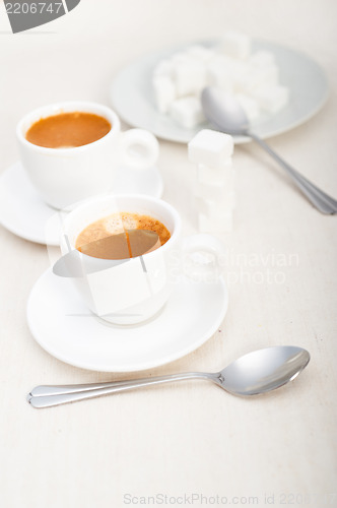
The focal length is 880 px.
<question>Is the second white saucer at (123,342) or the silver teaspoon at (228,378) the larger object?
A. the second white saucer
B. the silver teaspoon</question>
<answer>B</answer>
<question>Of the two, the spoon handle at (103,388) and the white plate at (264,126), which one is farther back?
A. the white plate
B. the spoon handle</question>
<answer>A</answer>
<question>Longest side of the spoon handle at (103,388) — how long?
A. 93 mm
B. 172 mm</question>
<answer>A</answer>
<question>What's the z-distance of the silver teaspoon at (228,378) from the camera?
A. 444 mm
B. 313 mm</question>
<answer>A</answer>
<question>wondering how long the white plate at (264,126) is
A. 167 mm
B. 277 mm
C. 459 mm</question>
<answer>A</answer>
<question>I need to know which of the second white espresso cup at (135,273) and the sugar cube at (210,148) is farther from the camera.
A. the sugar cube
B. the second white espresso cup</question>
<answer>A</answer>
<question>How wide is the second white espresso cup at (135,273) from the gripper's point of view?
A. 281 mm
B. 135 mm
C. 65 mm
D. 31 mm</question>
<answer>C</answer>
